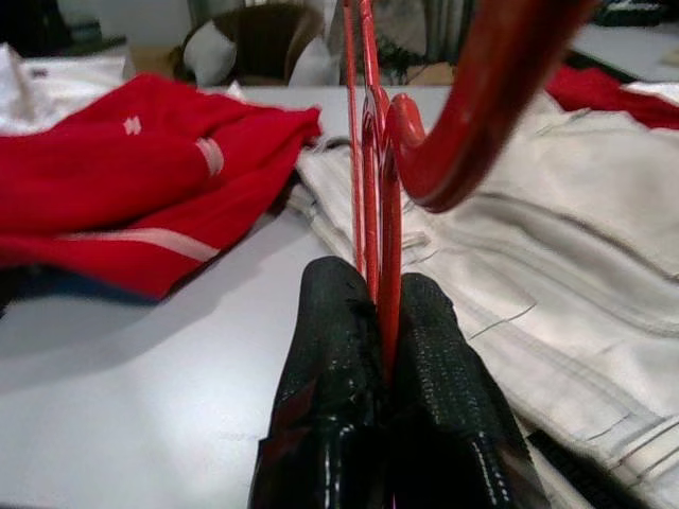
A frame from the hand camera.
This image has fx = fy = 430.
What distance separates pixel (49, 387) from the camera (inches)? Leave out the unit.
8.5
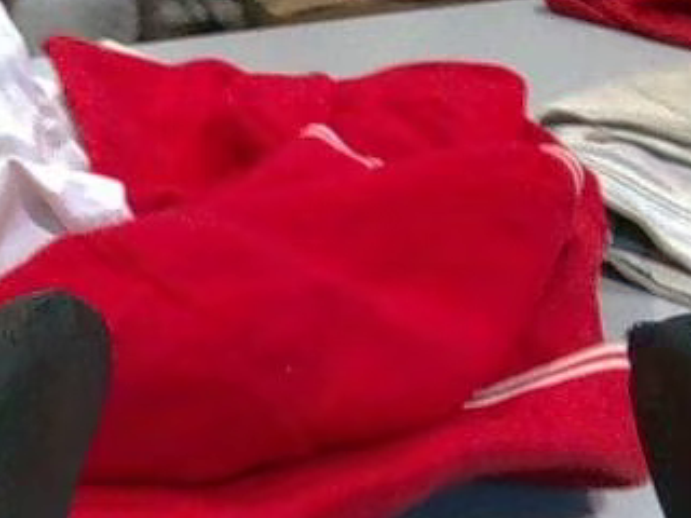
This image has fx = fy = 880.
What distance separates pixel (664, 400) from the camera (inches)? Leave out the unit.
3.6
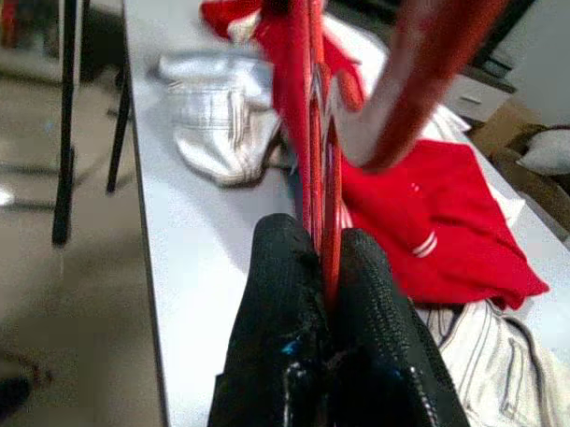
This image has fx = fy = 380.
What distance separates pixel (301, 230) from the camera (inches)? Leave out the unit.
3.2
